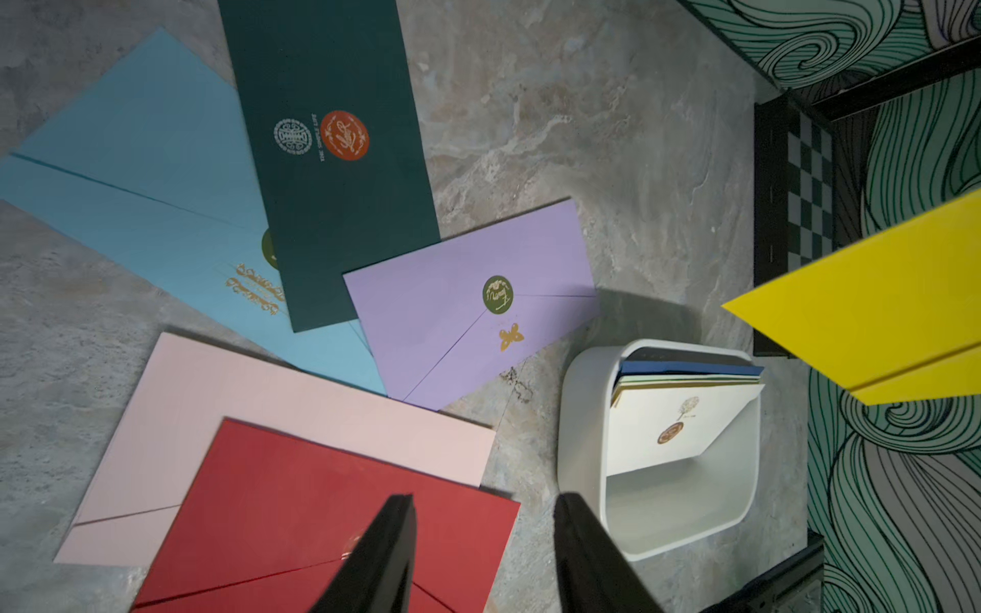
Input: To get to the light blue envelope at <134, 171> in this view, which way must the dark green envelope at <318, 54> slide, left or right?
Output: Left
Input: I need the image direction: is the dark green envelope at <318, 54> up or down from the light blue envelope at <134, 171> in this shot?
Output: Up
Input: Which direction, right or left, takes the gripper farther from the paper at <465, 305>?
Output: Right
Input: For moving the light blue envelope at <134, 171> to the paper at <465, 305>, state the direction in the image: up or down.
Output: Down
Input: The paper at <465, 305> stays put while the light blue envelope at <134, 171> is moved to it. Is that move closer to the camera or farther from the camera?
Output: Farther
